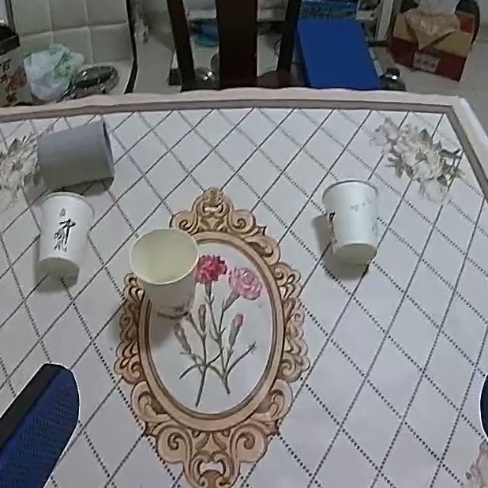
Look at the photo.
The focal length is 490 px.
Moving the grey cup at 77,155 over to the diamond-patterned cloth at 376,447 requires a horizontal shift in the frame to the right.
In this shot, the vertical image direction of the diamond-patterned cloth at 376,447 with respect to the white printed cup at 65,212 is down.
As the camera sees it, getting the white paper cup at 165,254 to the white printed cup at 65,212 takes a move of 145 mm to the left, 48 mm up and 57 mm forward.
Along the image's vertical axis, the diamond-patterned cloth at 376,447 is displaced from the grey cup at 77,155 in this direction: down.
